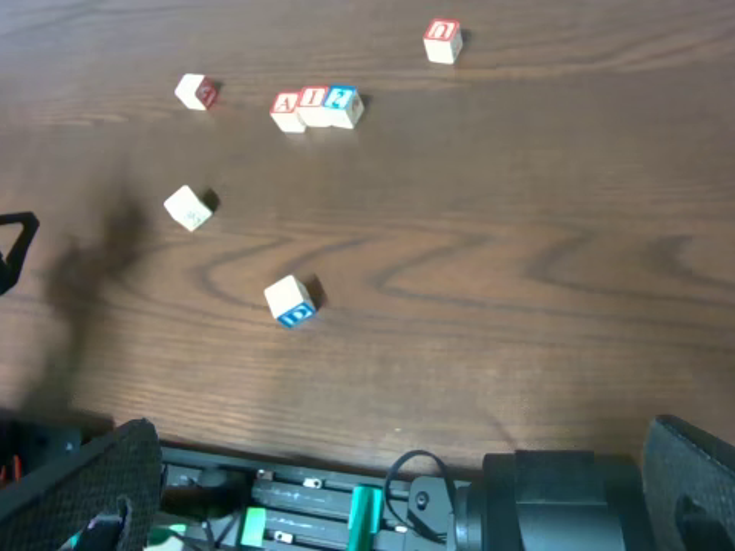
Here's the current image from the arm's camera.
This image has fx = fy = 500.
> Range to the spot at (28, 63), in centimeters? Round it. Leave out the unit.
81
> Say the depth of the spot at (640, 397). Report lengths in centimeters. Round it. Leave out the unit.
35
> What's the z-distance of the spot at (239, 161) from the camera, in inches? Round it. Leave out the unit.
22
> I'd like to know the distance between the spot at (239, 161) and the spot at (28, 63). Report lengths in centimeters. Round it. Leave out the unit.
51
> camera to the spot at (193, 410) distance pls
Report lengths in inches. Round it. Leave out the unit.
18
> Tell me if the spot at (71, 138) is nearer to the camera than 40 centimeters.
no
